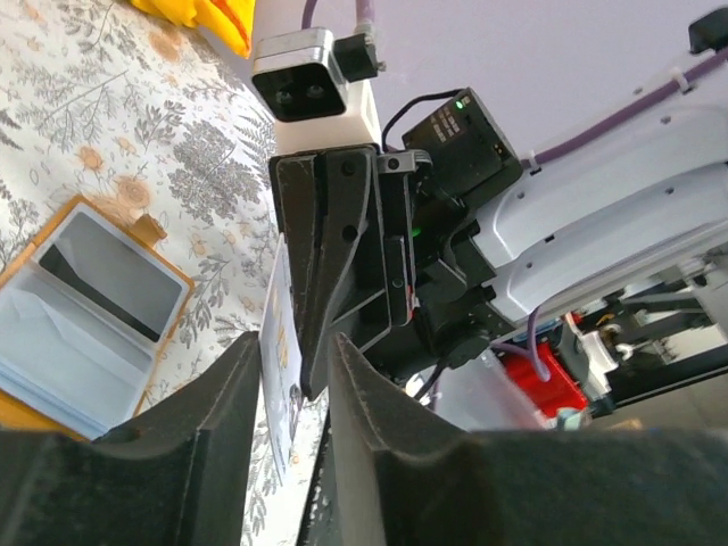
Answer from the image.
- forward reach from fingertips to the orange-tan card holder at (x=61, y=324): 7.0 cm
- lateral correction for the orange-tan card holder at (x=61, y=324): left
- fingers to the grey card at (x=110, y=273) forward along the gripper's pointing direction: 12.0 cm
- the grey card at (x=110, y=273) left-right relation to gripper: left
